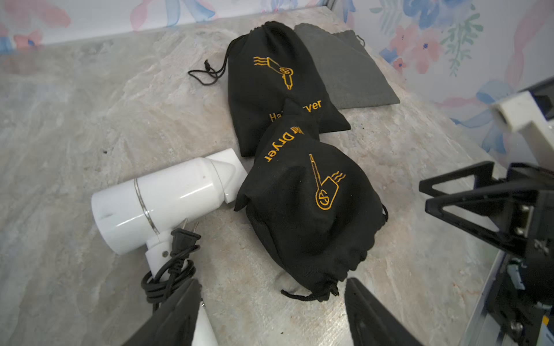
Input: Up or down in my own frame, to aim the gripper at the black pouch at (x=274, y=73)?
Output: Up
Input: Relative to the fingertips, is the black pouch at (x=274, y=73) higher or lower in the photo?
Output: Higher
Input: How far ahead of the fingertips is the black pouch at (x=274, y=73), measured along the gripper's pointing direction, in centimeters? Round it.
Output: 27 centimeters
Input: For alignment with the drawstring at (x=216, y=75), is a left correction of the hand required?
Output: Yes
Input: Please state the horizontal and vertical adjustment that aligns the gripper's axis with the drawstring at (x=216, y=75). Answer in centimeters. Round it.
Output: 11 centimeters left, 8 centimeters up
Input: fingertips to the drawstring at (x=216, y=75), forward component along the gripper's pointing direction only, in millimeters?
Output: 346 millimeters
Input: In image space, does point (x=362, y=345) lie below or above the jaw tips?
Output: Below
